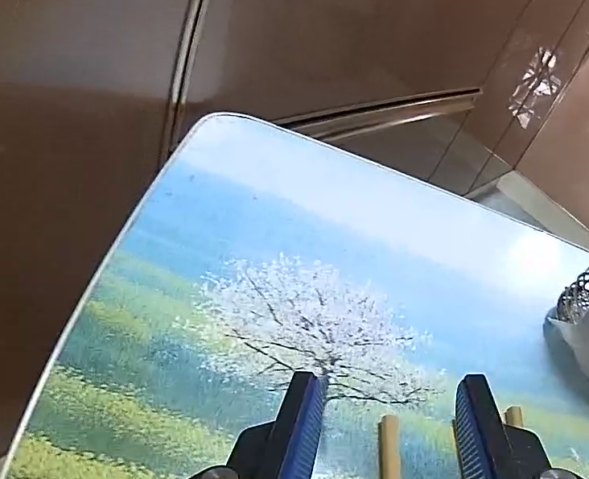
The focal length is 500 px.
- What's the range from the camera to pixel (298,470)?
- 9.2 centimeters.
- How much more depth does pixel (1,391) have than pixel (14,475)?
- 24.3 centimeters.
- depth of pixel (553,131)
- 120.4 centimeters.
- How far back from the lens is pixel (501,264)?
- 34.9 centimeters.
- Looking at this photo, is pixel (278,431) or pixel (151,329) farther from where the picture was taken?
- Pixel (151,329).
